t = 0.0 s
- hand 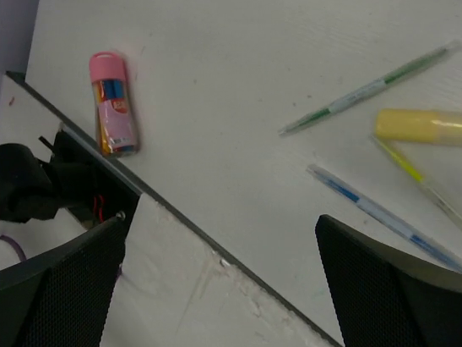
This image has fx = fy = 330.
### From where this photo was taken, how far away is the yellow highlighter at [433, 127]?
25 cm

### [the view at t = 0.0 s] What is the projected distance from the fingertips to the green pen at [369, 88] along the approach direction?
15 cm

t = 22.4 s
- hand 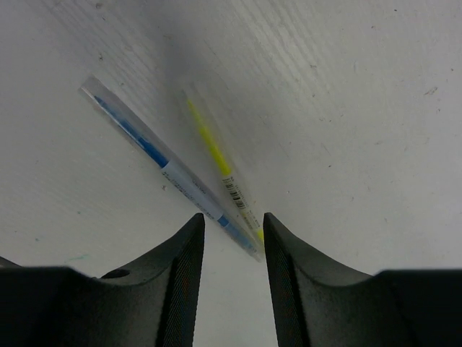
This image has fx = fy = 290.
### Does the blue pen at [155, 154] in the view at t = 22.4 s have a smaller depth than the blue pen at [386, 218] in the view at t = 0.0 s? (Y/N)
Y

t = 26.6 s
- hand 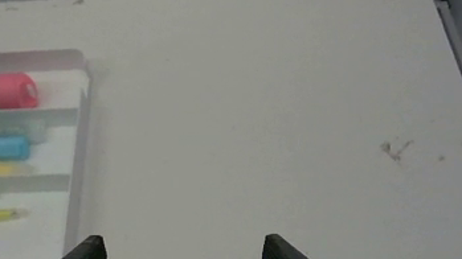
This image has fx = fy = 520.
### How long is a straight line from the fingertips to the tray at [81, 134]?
41 cm

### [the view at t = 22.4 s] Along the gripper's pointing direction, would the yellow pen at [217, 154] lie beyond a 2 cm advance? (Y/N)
Y

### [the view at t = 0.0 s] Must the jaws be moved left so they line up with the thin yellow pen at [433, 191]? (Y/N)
N

